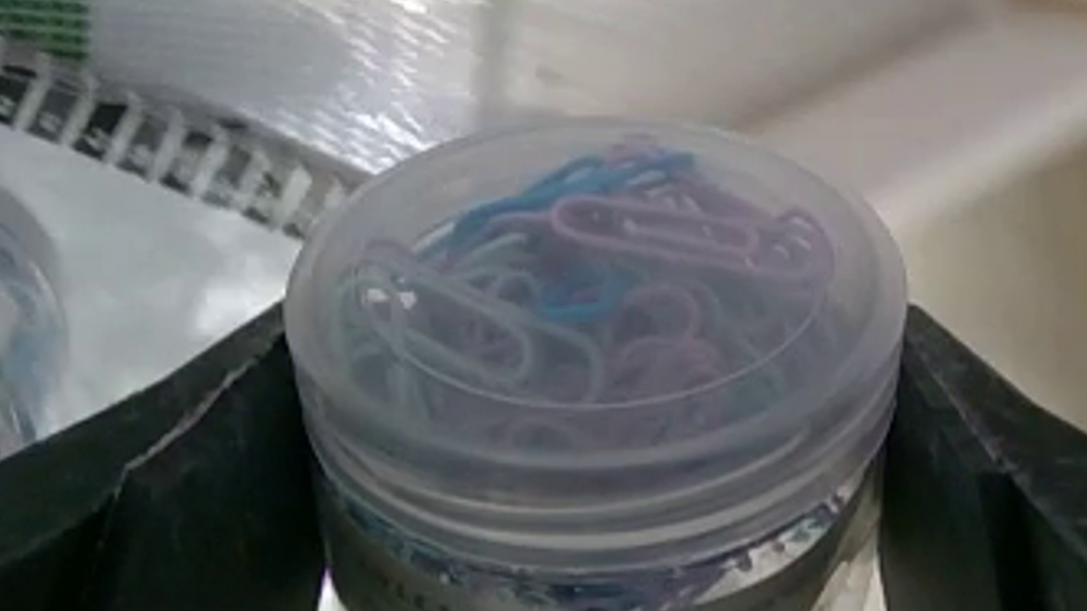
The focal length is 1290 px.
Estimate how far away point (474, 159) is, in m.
0.144
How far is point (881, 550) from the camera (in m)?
0.140
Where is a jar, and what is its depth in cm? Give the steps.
Pixel: (596, 349)
Edge pixels: (326, 529), (885, 429)
Apparent size = √((885 − 326)² + (529 − 429)²) = 568 px
Physical size ≈ 5.3 cm
Depth = focal length × physical size ÷ apparent size = 1290 × 5.3 ÷ 568 = 12.0 cm
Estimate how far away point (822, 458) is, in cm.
11.4
